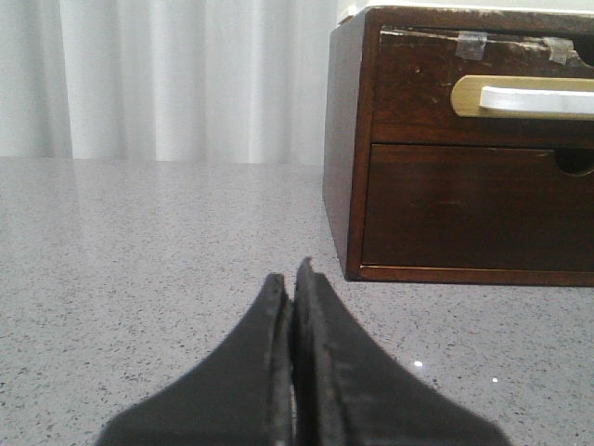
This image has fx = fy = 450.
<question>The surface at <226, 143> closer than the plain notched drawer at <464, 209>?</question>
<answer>No.</answer>
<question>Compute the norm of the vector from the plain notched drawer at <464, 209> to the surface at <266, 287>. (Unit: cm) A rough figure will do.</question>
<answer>29 centimetres</answer>
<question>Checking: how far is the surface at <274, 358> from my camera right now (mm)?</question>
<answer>About 74 millimetres.</answer>
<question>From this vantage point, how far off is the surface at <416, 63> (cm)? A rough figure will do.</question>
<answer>The camera is 33 centimetres from the surface at <416, 63>.</answer>
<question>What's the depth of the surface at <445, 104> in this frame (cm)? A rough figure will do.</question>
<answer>Estimated at 33 centimetres.</answer>
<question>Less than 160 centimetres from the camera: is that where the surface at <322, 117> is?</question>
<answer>Yes.</answer>
